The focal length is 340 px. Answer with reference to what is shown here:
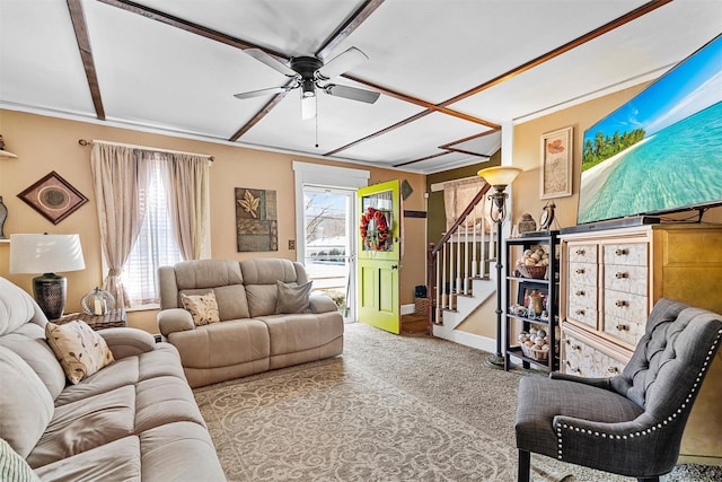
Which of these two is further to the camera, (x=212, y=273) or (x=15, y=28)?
(x=212, y=273)

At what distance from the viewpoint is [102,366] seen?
2.15 metres

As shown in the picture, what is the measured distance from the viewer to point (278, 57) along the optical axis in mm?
2281

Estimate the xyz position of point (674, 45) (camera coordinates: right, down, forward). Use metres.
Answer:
(2.04, -1.27, 2.22)

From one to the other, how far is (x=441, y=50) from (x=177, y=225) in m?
3.29

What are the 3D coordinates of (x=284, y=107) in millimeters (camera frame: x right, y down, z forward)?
(-719, -1257, 3229)

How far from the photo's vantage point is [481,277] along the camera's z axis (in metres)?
3.89

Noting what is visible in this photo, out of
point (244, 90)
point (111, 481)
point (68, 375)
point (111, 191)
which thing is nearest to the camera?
point (111, 481)

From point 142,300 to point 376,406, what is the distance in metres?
2.85

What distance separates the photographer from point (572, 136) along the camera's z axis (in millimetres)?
3078

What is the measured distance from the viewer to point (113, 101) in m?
3.05

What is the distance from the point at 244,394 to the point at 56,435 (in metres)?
1.47

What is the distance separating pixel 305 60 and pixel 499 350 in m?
3.16

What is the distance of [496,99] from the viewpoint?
10.1ft

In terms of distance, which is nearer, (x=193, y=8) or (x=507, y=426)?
(x=193, y=8)

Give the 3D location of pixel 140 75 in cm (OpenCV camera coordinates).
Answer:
(-165, -124, 256)

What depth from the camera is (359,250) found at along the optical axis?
526 cm

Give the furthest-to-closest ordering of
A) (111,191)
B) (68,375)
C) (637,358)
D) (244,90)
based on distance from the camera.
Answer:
(111,191) → (244,90) → (68,375) → (637,358)

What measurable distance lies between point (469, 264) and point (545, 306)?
7.65ft

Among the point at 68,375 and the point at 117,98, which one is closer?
the point at 68,375

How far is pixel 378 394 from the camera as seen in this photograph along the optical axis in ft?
9.00

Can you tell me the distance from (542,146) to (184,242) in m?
3.95

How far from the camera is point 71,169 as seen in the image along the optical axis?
3.42 m
